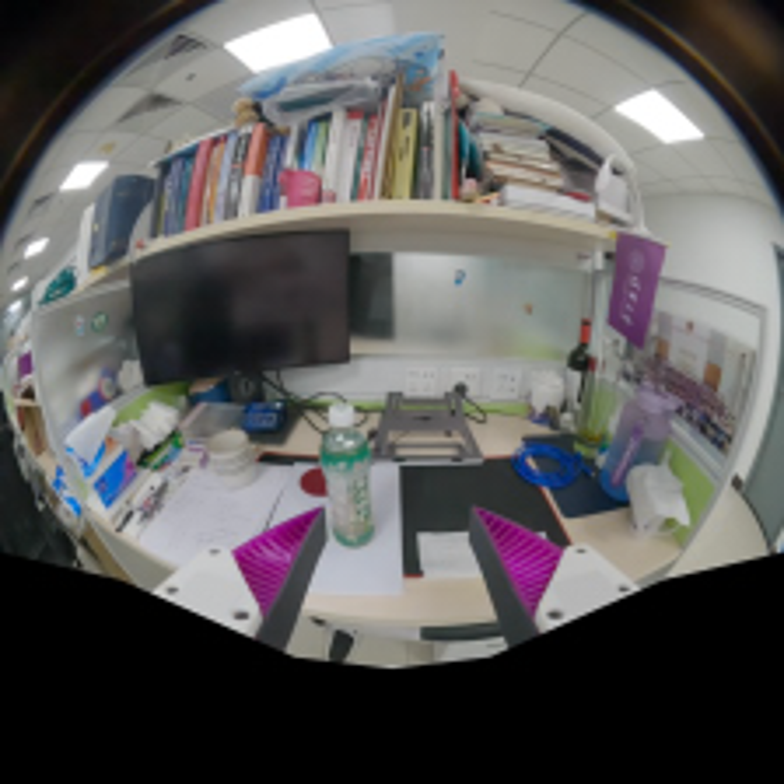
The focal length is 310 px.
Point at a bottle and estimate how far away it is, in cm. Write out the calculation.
Pixel: (348, 481)
Opposite edges: (324, 475), (369, 473)
Size in pixels = sqrt((369 - 324)**2 + (475 - 473)**2) = 45 px
True size ~ 5.5 cm
Depth = focal length * true size / size in pixels = 310 * 5.5 / 45 = 37.9 cm
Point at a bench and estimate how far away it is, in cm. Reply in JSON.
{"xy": [442, 600], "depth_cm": 32.1}
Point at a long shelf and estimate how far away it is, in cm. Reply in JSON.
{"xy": [351, 218], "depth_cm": 49.0}
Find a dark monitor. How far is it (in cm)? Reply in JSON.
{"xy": [239, 302], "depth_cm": 61.1}
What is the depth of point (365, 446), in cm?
36.6
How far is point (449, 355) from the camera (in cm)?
79.8
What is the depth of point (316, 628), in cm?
103.5
